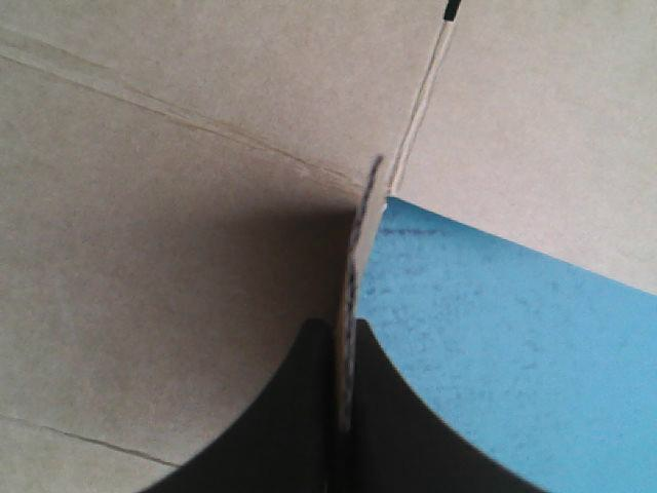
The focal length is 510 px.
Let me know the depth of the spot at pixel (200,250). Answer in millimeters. about 202 mm
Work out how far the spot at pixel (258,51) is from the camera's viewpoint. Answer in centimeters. about 20.1 cm
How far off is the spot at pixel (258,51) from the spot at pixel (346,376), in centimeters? about 14.6 cm
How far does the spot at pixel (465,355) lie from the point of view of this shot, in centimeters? about 24.0 cm
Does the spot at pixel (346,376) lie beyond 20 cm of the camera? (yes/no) no
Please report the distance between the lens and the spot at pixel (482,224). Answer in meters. about 0.234 m
